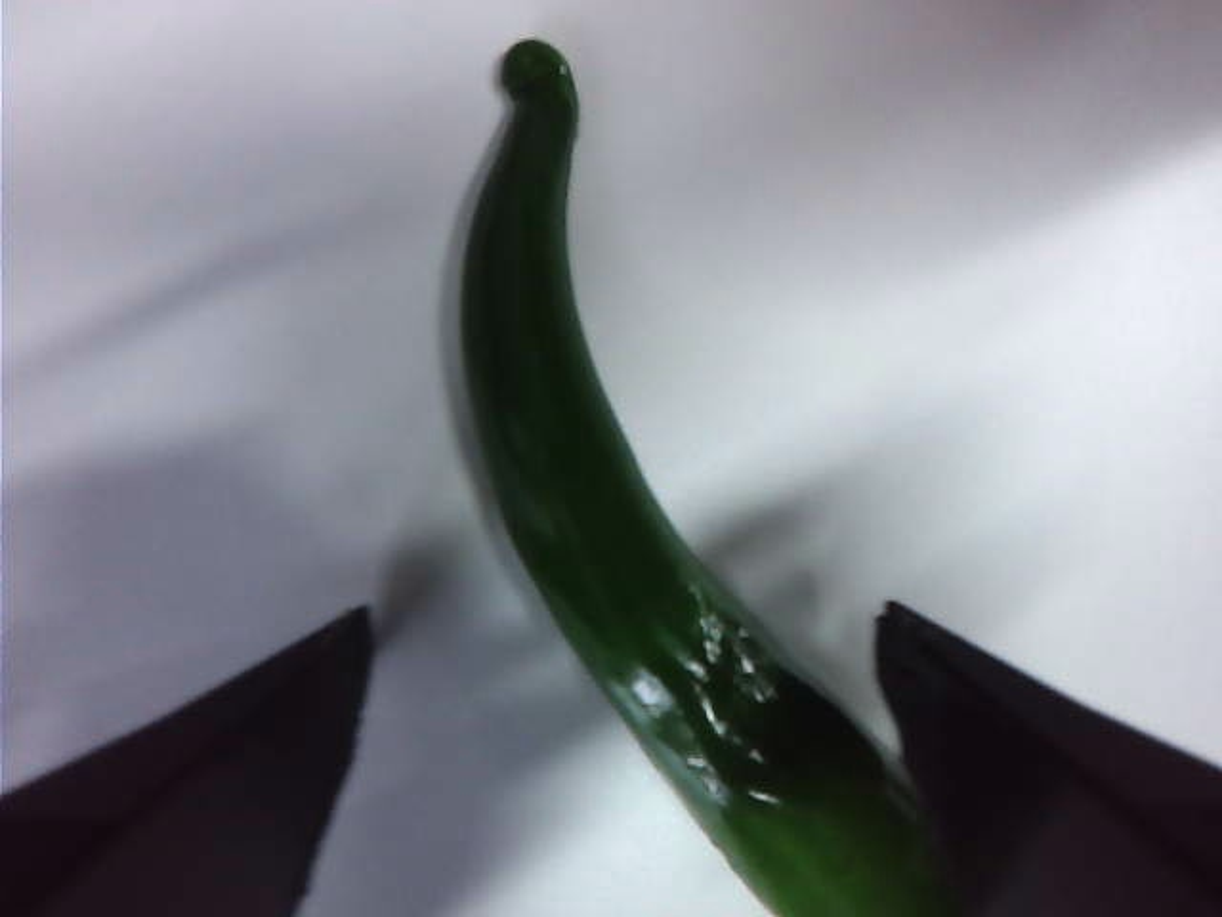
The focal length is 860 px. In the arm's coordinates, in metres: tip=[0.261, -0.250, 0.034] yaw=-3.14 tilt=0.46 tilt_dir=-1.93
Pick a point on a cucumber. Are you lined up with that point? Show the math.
Cucumber: pixel (613, 574)
Spot straight below the gripper: (624, 635)
Gap right in the picture ≈ -0.003 m
Gap up in the picture ≈ 0.010 m
Picture right, in the arm's axes = (cos(yaw), sin(yaw)) = (cos(-3.14), sin(-3.14)) = (-1.000, -0.002)
Picture up, in the arm's axes = (-sin(yaw), cos(yaw)) = (0.002, -1.000)
Move = gap right × picture right + gap up × picture up = -0.003 × (-1.000, -0.002) + 0.010 × (0.002, -1.000) = (0.003, -0.010) m
Target = tip + move = (0.261, -0.250) + (0.003, -0.010) = (0.264, -0.260) m
Distance to move = √(0.003² + (-0.010)²) = 0.010 m
Lined up (within 0.02 m)? 0.010 < 0.02, so yes
